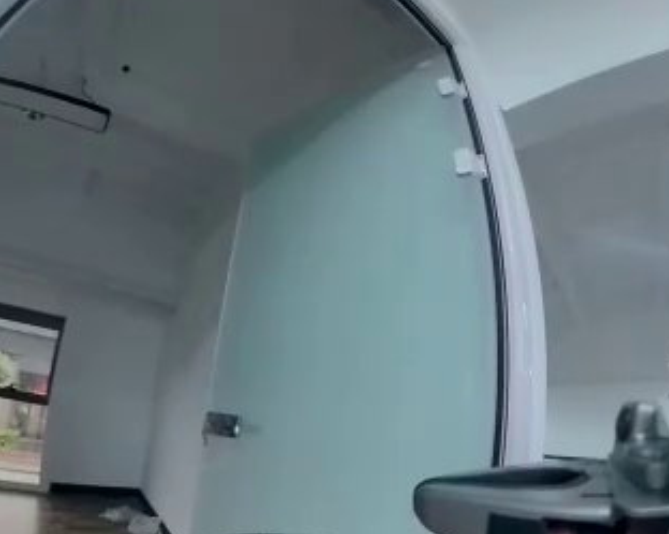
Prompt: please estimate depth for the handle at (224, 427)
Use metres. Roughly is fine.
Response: Around 0.92m.

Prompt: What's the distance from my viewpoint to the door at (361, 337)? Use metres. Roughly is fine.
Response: It's 0.82m away.

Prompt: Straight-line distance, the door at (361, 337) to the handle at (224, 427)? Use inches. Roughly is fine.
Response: Looks like 22in.

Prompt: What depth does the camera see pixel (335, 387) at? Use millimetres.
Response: Depth: 799mm.

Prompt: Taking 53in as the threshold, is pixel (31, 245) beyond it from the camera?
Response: Yes.

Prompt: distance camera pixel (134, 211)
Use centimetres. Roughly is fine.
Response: 315cm from the camera.

